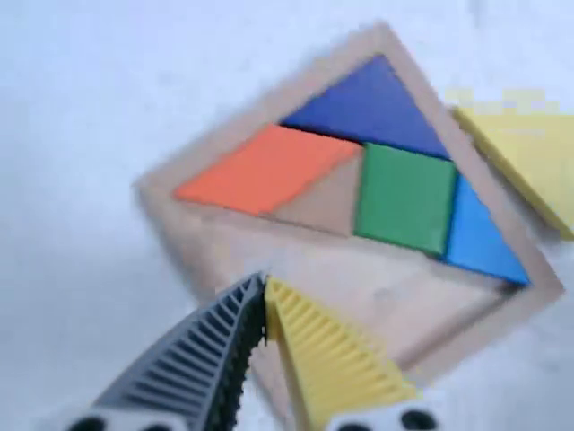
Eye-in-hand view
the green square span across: 37mm
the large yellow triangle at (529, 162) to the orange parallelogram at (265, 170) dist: 103mm
